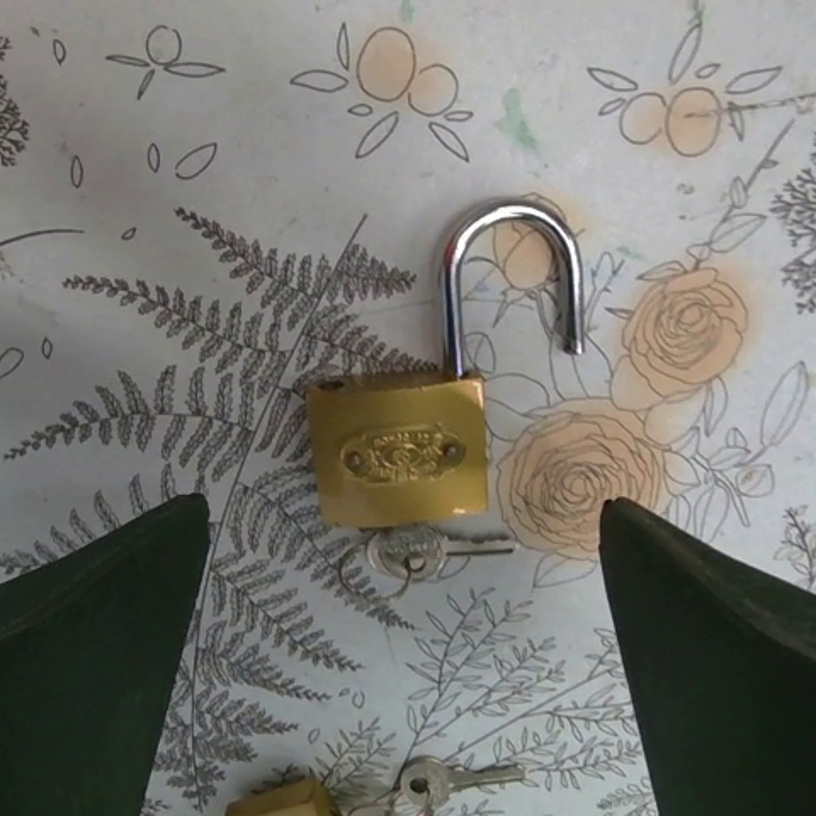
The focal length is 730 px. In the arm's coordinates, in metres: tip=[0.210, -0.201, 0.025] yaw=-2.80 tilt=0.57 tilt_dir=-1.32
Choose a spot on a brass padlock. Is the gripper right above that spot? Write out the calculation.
Brass padlock: at (398, 424)
Where the gripper would land: (402, 493)
Offset right in the image ≈ -0.001 m
Offset up in the image ≈ 0.016 m
Image right, in the arm's axes = (cos(yaw), sin(yaw)) = (cos(-2.80), sin(-2.80)) = (-0.942, -0.335)
Image up, in the arm's axes = (-sin(yaw), cos(yaw)) = (0.335, -0.942)
Move = offset right × image right + offset up × image up = -0.001 × (-0.942, -0.335) + 0.016 × (0.335, -0.942) = (0.006, -0.015) m
Target = tip + move = (0.210, -0.201) + (0.006, -0.015) = (0.216, -0.216) m
Length of the move = √(0.006² + (-0.015)²) = 0.016 m
Lined up (within 0.02 m)? 0.016 < 0.02, so yes
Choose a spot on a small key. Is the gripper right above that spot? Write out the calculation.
Small key: at (434, 781)
Where the gripper would land: (402, 493)
Offset right in the image ≈ 0.009 m
Offset up in the image ≈ -0.091 m
Image right, in the arm's axes = (cos(yaw), sin(yaw)) = (cos(-2.80), sin(-2.80)) = (-0.942, -0.335)
Image up, in the arm's axes = (-sin(yaw), cos(yaw)) = (0.335, -0.942)
Move = offset right × image right + offset up × image up = 0.009 × (-0.942, -0.335) + (-0.091) × (0.335, -0.942) = (-0.039, 0.083) m
Target = tip + move = (0.210, -0.201) + (-0.039, 0.083) = (0.171, -0.118) m
Length of the move = √((-0.039)² + 0.083²) = 0.092 m
Lined up (within 0.02 m)? 0.092 ≥ 0.02, so no
